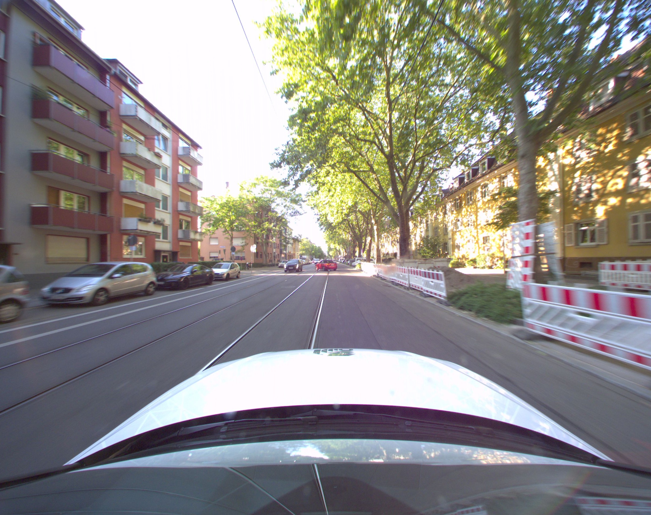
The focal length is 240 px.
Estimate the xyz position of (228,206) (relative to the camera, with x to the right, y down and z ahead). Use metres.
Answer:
(-15.49, -7.48, 37.11)

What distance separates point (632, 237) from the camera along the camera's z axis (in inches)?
548

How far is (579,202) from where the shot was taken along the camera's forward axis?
1685cm

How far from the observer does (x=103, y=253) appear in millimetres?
16649

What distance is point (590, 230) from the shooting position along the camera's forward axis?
63.0 feet

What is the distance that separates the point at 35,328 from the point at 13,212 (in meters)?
11.5

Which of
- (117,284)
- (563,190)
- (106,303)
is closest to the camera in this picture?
(106,303)

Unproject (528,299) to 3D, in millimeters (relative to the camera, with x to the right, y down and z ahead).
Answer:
(3855, 833, 4724)

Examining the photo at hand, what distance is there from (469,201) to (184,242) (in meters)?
33.6

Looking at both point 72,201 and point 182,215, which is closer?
point 72,201

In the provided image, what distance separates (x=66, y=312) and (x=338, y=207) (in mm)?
26012

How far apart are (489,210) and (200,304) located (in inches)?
1146

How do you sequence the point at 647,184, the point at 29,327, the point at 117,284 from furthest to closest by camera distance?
the point at 647,184 → the point at 117,284 → the point at 29,327

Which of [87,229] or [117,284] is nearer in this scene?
[117,284]

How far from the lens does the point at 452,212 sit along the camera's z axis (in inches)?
1365

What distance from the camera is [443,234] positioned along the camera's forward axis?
128 feet

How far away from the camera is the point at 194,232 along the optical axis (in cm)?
2508

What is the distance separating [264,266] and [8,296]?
4146 cm

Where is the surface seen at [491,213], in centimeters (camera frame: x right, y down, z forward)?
(1745, -448, 2629)

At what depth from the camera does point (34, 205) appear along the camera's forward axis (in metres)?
13.0

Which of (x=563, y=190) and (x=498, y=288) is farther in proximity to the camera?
(x=563, y=190)

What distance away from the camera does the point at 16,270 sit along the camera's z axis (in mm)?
6865

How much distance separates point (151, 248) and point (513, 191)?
30.0 meters
